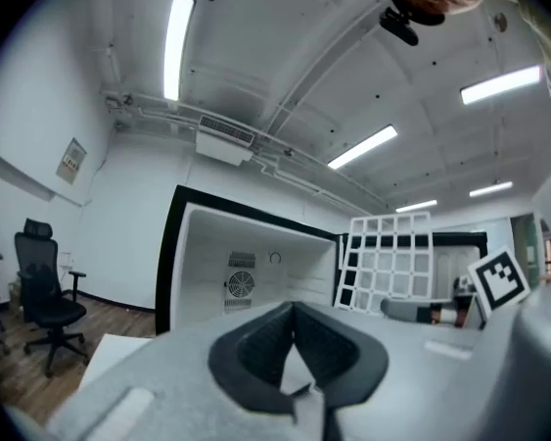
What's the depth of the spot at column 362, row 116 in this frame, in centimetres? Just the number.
206.0
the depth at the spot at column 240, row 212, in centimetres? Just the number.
26.0
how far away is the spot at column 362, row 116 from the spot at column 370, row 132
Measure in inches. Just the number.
16.7
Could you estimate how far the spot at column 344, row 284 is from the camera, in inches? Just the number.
13.4
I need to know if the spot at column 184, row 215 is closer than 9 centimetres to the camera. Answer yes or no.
No
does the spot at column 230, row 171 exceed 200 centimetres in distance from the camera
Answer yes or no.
Yes
